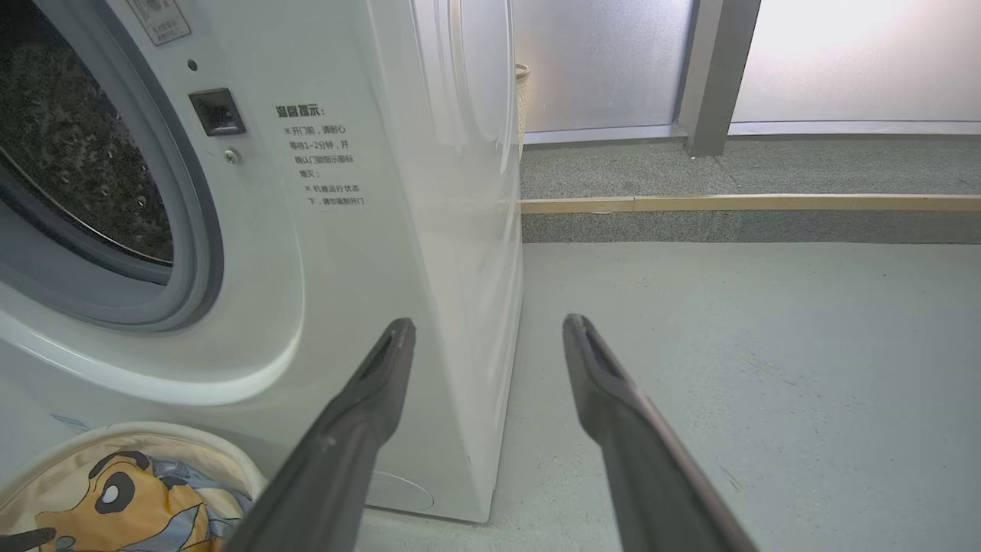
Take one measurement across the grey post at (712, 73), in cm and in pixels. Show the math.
Real span: about 12.7 cm
Endpoints: (688, 68), (741, 81)
Apparent span = sqrt((741 - 688)^2 + (81 - 68)^2) = 55 px
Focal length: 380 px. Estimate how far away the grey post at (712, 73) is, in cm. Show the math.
Distance = focal length * real span / apparent span = 380 * 12.7 / 55 = 87.7 cm
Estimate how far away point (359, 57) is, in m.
0.148
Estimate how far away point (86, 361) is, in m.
0.375
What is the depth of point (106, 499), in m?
0.309
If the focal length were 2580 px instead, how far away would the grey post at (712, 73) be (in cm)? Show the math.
Distance = focal length * real span / apparent span = 2580 * 12.7 / 55 = 595.7 cm
